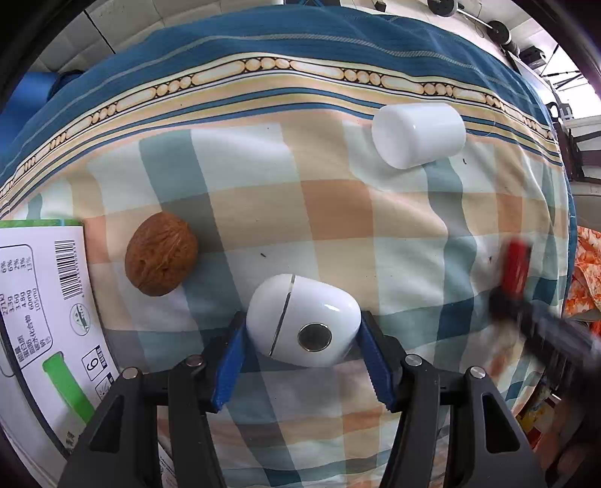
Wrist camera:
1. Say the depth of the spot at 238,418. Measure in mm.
about 122 mm
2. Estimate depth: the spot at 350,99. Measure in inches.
about 3.8 in
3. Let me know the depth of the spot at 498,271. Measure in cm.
about 12.8 cm
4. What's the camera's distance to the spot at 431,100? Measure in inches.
about 4.0 in
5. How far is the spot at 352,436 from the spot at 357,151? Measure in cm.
about 19.4 cm
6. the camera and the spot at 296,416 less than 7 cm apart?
no
